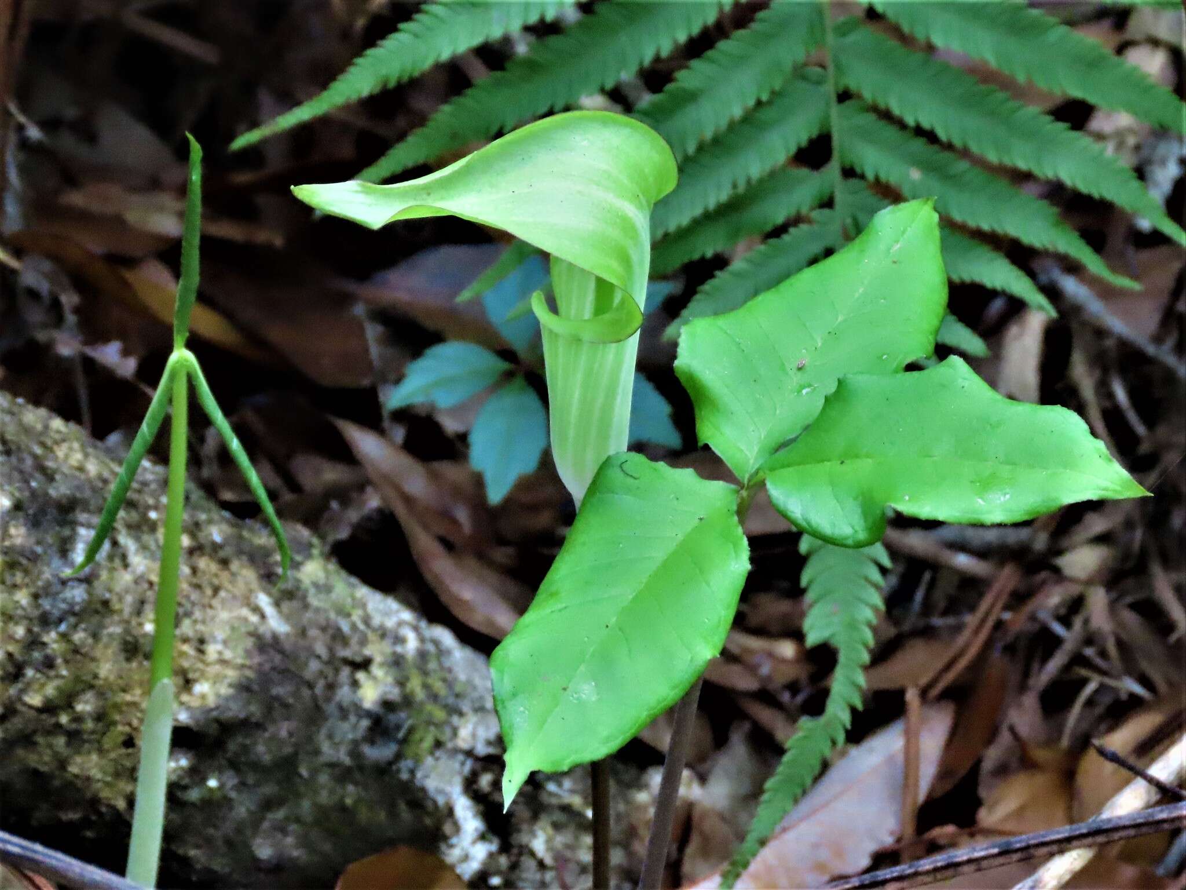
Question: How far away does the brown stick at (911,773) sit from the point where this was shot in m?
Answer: ~0.322 meters

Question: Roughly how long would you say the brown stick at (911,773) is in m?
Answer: ~0.048 meters

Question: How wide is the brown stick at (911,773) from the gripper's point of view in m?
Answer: ~0.004 meters

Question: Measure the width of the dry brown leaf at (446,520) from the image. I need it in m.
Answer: ~0.025 meters

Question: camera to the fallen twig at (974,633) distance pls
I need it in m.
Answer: ~0.356 meters

